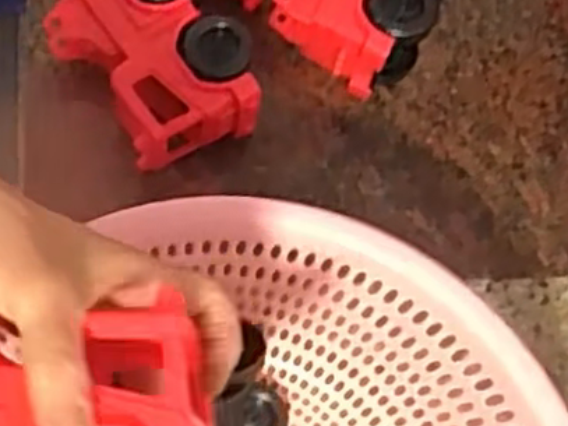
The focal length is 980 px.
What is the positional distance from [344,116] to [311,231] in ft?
0.653

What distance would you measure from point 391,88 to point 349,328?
0.667ft

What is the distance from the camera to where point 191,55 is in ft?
2.161

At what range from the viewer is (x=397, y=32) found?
2.210 ft

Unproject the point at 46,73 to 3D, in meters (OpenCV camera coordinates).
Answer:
(-0.186, -0.110, 0.750)

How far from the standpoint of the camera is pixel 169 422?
0.344 metres

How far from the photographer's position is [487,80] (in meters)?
0.764

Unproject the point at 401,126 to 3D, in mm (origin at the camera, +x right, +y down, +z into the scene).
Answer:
(86, -64, 745)

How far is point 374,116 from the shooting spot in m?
0.750

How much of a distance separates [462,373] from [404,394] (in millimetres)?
64

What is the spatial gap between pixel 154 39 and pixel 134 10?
0.024m

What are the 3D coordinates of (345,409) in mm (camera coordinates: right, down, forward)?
(41, 134, 673)

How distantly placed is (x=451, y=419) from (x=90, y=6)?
14.23 inches

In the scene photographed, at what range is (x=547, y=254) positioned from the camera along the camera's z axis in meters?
0.733

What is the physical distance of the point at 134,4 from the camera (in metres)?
0.655

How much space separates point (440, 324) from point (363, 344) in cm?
7.8

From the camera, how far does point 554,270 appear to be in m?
0.730

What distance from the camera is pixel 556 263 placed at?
73.4cm

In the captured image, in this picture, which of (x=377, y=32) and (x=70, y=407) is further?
(x=377, y=32)
